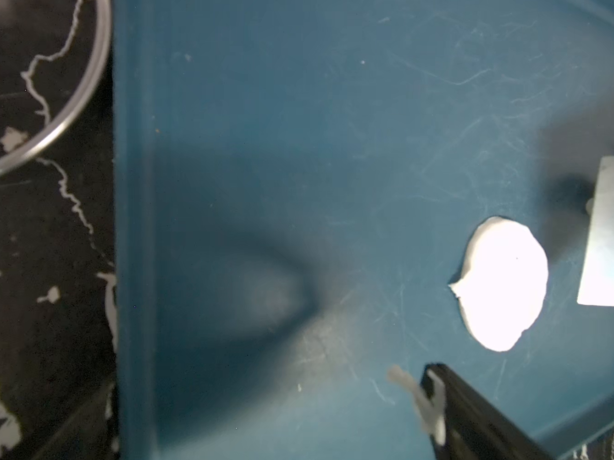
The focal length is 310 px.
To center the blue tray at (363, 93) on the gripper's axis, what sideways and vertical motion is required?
Right by 34 mm, up by 70 mm
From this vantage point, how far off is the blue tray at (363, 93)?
124 mm
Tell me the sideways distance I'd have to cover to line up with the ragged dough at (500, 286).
Right by 113 mm
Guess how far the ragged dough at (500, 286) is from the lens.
157 mm
